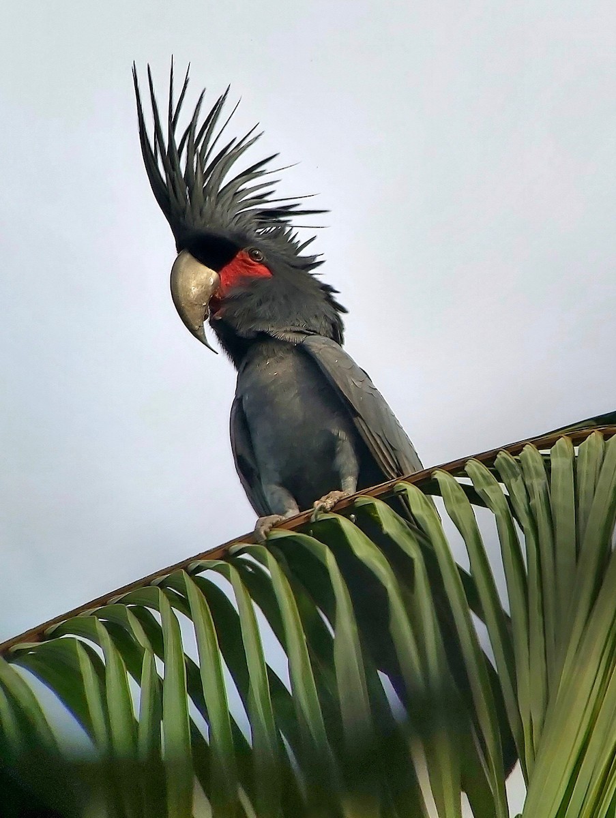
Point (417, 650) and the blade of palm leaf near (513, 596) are 10.1 centimetres apart.
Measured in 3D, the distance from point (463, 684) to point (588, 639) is 11.6 centimetres.
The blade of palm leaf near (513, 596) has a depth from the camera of 99.2 centimetres.
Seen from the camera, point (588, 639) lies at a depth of 93.3 centimetres.
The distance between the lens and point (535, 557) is 100.7 centimetres.
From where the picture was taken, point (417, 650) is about 96.5 centimetres away.
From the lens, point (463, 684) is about 97.2 centimetres away.
